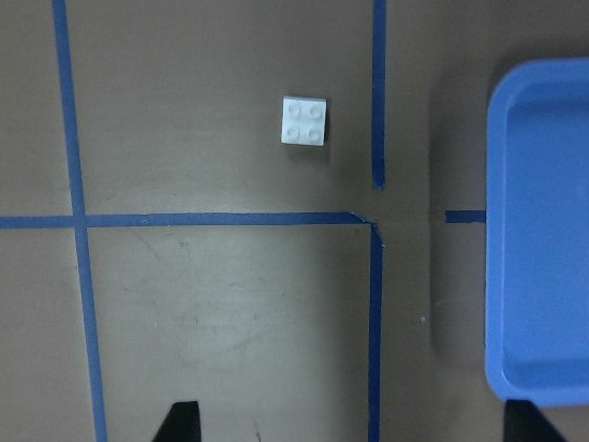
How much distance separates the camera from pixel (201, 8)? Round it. 38 cm.
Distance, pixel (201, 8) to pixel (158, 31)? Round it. 4 cm.
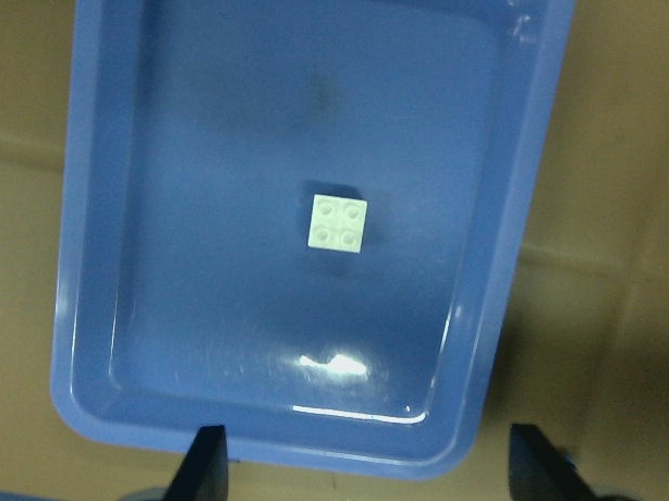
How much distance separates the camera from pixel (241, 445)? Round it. 31 cm.
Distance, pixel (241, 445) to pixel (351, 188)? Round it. 17 cm.
